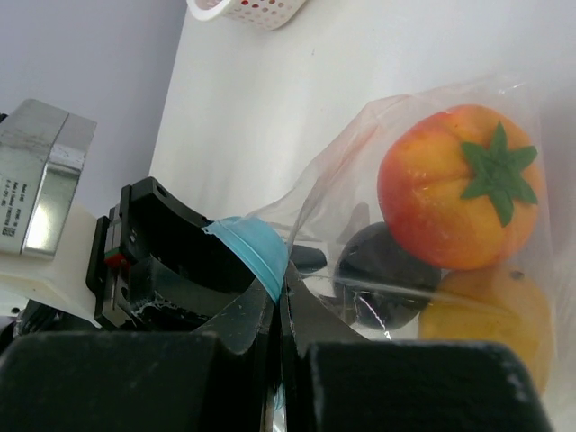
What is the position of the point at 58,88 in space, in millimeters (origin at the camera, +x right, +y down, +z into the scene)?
(-382, -218, 582)

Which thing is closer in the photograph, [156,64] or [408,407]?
[408,407]

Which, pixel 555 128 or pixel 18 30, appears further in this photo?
pixel 18 30

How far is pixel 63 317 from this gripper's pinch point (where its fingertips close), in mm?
106

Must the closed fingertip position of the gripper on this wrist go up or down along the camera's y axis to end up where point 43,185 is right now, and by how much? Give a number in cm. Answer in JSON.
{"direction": "up", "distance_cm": 3.2}

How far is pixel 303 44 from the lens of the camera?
372 millimetres

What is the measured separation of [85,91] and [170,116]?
0.511ft

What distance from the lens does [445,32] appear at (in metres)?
0.259

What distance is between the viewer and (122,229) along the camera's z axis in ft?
0.525

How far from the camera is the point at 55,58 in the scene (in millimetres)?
565

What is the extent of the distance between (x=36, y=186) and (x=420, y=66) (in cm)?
26.5

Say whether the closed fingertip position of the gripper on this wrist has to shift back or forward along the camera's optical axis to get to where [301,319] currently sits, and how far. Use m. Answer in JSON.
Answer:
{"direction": "back", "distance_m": 0.063}

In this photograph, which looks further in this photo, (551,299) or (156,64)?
(156,64)

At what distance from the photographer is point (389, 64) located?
0.292 meters

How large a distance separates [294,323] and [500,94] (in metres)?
0.224

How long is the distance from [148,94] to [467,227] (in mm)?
657

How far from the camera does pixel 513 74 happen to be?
0.223 metres

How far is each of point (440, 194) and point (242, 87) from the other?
345 mm

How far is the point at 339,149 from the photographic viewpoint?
31.4 cm

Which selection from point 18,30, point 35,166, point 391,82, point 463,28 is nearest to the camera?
point 35,166

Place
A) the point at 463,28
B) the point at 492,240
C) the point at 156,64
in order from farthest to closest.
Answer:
the point at 156,64 > the point at 463,28 > the point at 492,240

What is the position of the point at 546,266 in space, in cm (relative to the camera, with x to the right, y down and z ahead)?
(14.8, 2.7, 19.9)

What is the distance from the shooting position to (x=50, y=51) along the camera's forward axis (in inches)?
22.02

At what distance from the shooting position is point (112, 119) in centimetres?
64.8

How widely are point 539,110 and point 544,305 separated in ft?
0.379

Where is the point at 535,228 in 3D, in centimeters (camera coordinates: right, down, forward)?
(14.3, 0.5, 20.2)

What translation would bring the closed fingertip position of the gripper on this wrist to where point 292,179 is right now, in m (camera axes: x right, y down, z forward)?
(0.009, -0.061, 0.216)
